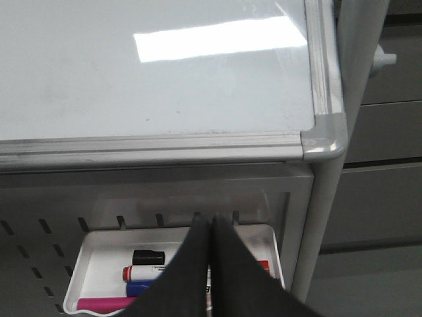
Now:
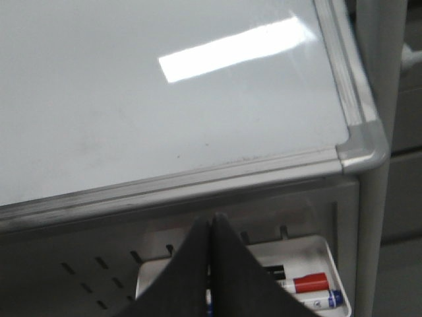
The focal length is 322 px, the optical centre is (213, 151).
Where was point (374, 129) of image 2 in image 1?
[338, 120]
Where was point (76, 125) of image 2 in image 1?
[42, 70]
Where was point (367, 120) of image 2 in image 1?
[333, 111]
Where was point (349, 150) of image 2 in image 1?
[312, 138]
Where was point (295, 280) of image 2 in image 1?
hidden
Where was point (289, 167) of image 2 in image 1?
[255, 145]
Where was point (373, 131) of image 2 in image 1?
[337, 123]
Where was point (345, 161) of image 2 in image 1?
[307, 147]
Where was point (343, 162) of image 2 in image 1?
[305, 148]
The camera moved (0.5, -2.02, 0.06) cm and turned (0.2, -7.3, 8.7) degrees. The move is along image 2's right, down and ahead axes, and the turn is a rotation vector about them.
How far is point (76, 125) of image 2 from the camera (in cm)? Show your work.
Same point in image 1: (42, 70)
Lens distortion: small
Corrected for the turn = (42, 70) rotated by (-0.2, 7.3, -8.7) degrees = (82, 98)
Shift in y = 98 - 125 = -27 px
Pixels from centre = 98 - 151 = -53 px
Depth = (focal length · move down - pixels from centre · move ahead) / shift = (322 · (-2.02) - (-53) · 0.06) / (-27) = (-650.44 - (-3.18)) / (-27) = -647.26 / (-27) = 24.0 cm
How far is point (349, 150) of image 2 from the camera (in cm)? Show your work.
Same point in image 1: (312, 138)
Lens distortion: small
Corrected for the turn = (312, 138) rotated by (-0.2, 7.3, -8.7) degrees = (356, 120)
Shift in y = 120 - 150 = -30 px
Pixels from centre = 120 - 151 = -31 px
Depth = (focal length · move down - pixels from centre · move ahead) / shift = (322 · (-2.02) - (-31) · 0.06) / (-30) = (-650.44 - (-1.86)) / (-30) = -648.58 / (-30) = 21.6 cm
